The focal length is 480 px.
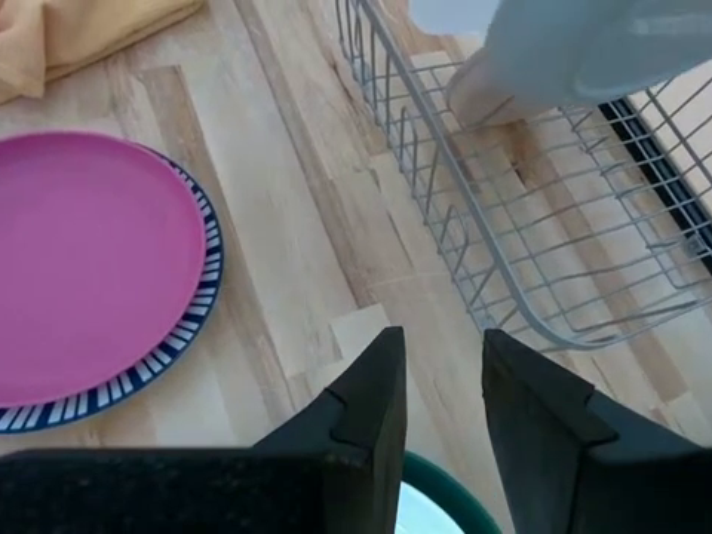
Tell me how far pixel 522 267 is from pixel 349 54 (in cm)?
27.9

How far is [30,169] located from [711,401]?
569 mm

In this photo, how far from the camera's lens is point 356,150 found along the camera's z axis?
0.448 m

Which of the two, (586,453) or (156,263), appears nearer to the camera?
(586,453)

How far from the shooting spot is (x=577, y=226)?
1.441ft

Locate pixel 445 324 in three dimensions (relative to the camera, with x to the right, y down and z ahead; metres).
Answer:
(0.073, 0.046, 0.386)

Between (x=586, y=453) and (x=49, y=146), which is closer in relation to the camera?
(x=586, y=453)

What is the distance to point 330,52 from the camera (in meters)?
0.495

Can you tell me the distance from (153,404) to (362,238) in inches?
7.78

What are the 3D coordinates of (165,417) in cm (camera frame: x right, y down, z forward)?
(-12.7, 10.2, 33.8)

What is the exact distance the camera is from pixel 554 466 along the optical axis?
6.5 cm

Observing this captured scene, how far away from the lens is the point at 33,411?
0.301 metres

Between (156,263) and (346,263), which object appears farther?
(346,263)

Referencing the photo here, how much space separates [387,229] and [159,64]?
26.3 cm

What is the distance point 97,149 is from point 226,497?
402 millimetres

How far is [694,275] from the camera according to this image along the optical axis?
1.415 feet

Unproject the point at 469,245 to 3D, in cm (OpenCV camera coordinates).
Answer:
(10.1, -1.9, 41.7)

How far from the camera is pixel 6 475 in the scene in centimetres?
3.7

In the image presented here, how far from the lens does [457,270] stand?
1.328ft

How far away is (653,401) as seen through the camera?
0.376m

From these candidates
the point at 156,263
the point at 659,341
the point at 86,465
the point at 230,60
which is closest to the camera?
the point at 86,465

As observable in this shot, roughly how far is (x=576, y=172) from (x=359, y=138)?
0.217m

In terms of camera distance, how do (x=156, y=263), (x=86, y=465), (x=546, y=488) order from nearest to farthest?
(x=86, y=465)
(x=546, y=488)
(x=156, y=263)
